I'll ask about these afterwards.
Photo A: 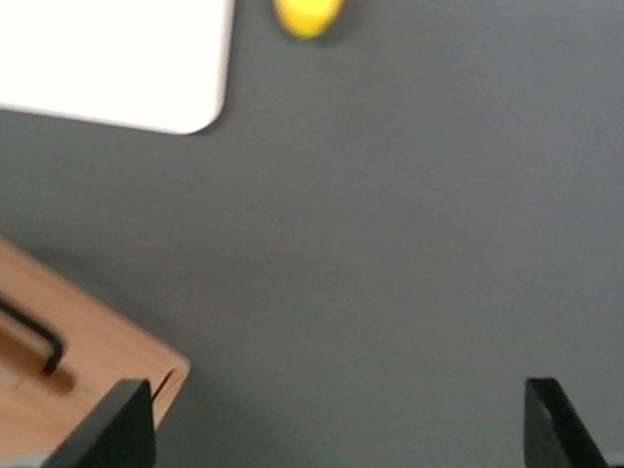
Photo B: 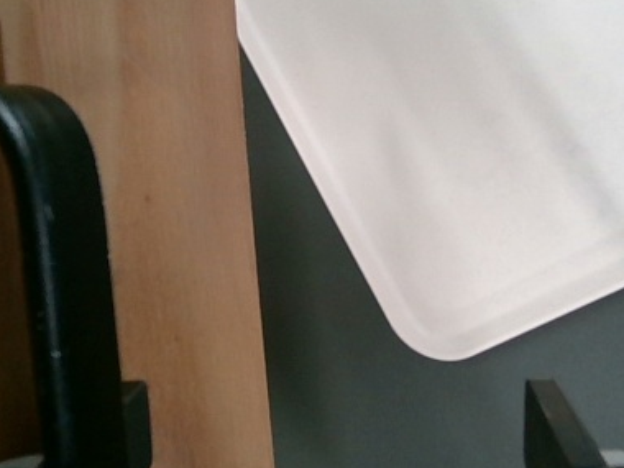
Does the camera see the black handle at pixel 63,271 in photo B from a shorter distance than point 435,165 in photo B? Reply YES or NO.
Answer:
YES
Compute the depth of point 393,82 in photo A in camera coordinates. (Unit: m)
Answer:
0.580 m
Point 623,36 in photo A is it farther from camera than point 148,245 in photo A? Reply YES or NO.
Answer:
NO
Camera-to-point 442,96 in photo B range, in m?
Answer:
0.333 m
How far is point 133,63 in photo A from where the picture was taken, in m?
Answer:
0.596 m
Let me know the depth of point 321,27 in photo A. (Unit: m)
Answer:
0.543 m
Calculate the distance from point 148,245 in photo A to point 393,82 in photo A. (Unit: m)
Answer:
0.291 m
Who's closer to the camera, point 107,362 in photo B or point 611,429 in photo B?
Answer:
point 107,362 in photo B
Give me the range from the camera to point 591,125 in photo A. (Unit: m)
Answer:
0.573 m
